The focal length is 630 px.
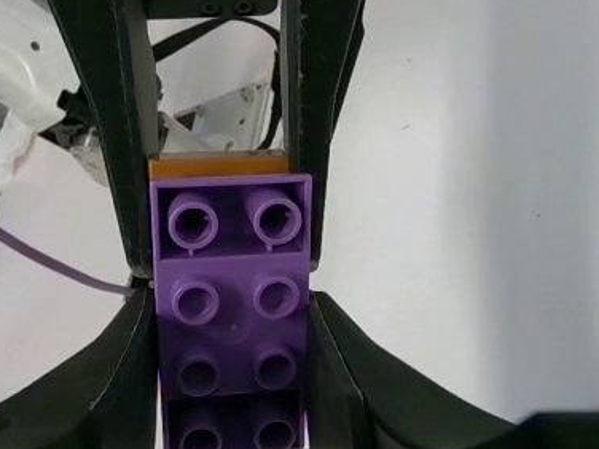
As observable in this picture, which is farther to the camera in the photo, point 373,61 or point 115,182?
point 373,61

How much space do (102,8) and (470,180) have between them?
307 millimetres

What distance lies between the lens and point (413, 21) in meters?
0.49

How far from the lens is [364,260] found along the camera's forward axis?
41.9 cm

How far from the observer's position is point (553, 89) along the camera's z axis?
38.6 centimetres

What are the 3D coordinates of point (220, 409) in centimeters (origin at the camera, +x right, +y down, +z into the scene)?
(-1.7, 4.0, 13.4)

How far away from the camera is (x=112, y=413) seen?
0.08m

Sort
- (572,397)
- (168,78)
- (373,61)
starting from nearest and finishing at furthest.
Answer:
(572,397) → (373,61) → (168,78)

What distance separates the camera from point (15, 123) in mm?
945

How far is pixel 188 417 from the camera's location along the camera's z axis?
13.1 centimetres

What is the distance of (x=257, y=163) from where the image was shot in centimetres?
13.8

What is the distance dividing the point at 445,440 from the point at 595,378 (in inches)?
10.74

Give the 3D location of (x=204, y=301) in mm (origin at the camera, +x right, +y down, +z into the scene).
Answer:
(-19, 16, 126)

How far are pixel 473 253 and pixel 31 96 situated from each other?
299 mm

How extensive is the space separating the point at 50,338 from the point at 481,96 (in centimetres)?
46.6

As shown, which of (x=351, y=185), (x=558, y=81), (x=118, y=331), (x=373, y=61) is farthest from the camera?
(x=373, y=61)

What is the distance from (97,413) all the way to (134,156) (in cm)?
7.1

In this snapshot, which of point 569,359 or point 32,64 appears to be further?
point 32,64

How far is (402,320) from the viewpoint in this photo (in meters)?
0.38

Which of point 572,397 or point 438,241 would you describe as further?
point 438,241

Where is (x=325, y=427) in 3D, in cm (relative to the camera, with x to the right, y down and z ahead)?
(0.4, 3.5, 11.0)

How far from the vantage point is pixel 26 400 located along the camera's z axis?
0.267 feet

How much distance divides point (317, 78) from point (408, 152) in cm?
31.1
